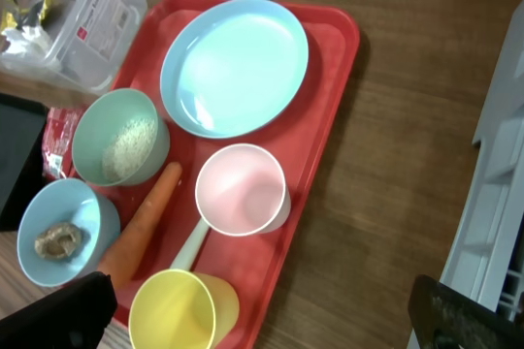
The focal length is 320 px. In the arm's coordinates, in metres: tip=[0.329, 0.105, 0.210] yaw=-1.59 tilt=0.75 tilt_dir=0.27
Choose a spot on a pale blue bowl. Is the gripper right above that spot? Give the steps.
Pale blue bowl: at (66, 203)
Where the gripper would land: (319, 274)
Gap right in the image: about -0.303 m
Gap up in the image: about 0.079 m
Image right, in the arm's axes = (cos(yaw), sin(yaw)) = (cos(-1.59), sin(-1.59)) = (-0.019, -1.000)
Image up, in the arm's axes = (-sin(yaw), cos(yaw)) = (1.000, -0.019)
Move = gap right * image right + gap up * image up = -0.303 * (-0.019, -1.000) + 0.079 * (1.000, -0.019) = (0.085, 0.301) m
Goal = tip + move = (0.329, 0.105) + (0.085, 0.301) = (0.414, 0.406) m
Length of the move = sqrt(0.085^2 + 0.301^2) = 0.313 m
Lined up (within 0.02 m)? 0.313 >= 0.02, so no
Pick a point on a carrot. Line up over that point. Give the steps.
Carrot: at (120, 261)
Where the gripper would land: (319, 274)
Gap right in the image: about -0.200 m
Gap up in the image: about 0.011 m
Image right, in the arm's axes = (cos(yaw), sin(yaw)) = (cos(-1.59), sin(-1.59)) = (-0.019, -1.000)
Image up, in the arm's axes = (-sin(yaw), cos(yaw)) = (1.000, -0.019)
Move = gap right * image right + gap up * image up = -0.200 * (-0.019, -1.000) + 0.011 * (1.000, -0.019) = (0.015, 0.200) m
Goal = tip + move = (0.329, 0.105) + (0.015, 0.200) = (0.344, 0.305) m
Length of the move = sqrt(0.015^2 + 0.200^2) = 0.201 m
Lined up before the move (within 0.02 m)? 0.201 >= 0.02, so no
